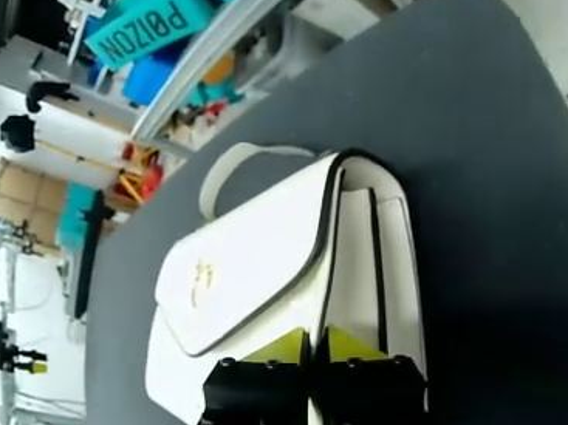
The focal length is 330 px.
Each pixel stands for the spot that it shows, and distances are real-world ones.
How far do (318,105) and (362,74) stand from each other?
0.046 meters

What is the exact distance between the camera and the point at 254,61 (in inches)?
49.53

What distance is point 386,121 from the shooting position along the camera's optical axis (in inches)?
7.55

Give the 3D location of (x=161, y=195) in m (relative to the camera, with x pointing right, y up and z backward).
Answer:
(-0.200, 0.027, -0.509)

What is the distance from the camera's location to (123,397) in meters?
0.456

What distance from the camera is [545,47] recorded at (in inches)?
26.19

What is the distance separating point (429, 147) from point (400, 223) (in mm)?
50

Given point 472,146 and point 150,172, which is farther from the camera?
point 150,172

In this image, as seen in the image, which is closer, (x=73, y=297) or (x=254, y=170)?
(x=254, y=170)

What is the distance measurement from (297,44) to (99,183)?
10.412 feet

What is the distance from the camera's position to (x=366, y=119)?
0.206 m

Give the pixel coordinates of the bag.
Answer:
(253, 268)

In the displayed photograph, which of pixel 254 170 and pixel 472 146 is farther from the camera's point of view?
pixel 254 170

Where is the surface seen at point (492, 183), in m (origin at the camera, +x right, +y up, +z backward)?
(0.096, 0.013, -0.130)

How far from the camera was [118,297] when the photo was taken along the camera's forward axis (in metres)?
0.591

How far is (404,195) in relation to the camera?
0.157 m

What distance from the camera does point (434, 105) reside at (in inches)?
6.56

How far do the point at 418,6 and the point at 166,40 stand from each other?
29.71 inches
